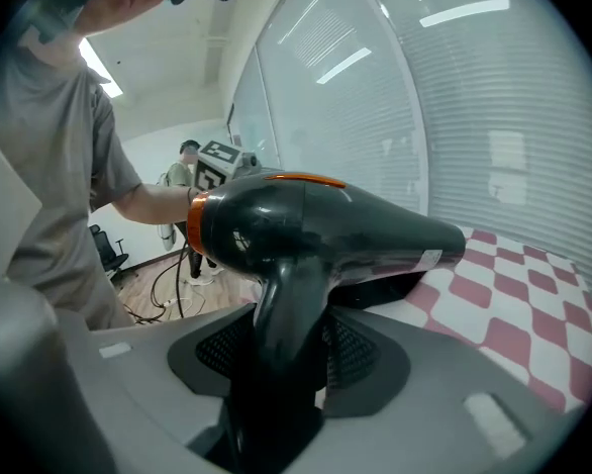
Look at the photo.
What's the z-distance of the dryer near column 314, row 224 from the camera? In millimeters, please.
around 78 millimeters
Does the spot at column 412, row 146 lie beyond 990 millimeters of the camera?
no
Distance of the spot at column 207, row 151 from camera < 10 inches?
yes
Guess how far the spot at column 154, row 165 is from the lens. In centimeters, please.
around 196.0 centimeters
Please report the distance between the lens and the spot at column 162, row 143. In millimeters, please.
around 1904 millimeters
